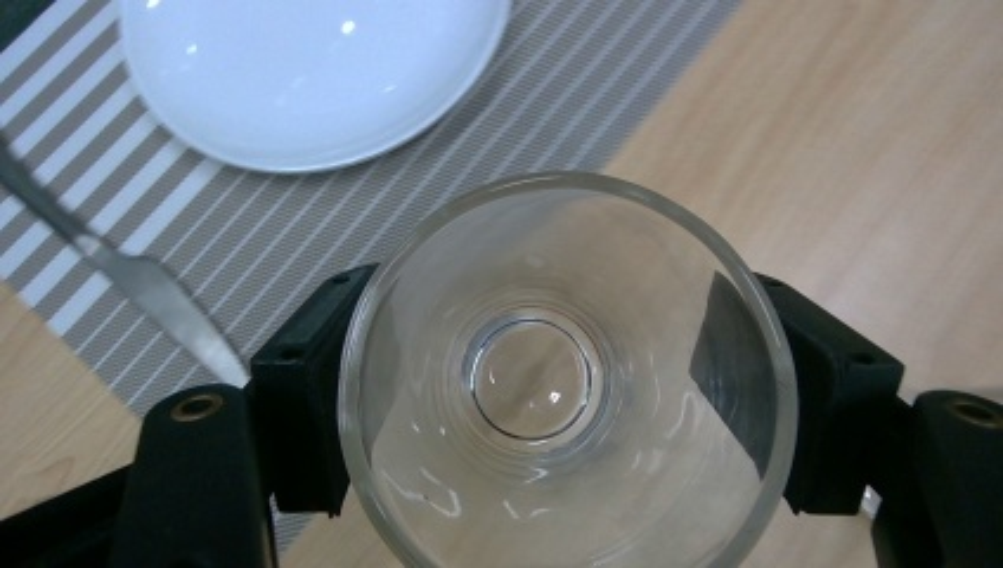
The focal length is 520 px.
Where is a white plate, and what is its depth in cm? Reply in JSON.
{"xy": [294, 86], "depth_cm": 26.0}
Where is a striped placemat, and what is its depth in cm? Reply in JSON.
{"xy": [251, 233], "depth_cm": 25.0}
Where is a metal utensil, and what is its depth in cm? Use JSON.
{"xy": [147, 285], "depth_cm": 24.6}
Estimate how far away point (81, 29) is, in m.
0.281
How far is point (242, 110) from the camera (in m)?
0.256
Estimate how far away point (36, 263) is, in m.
0.254
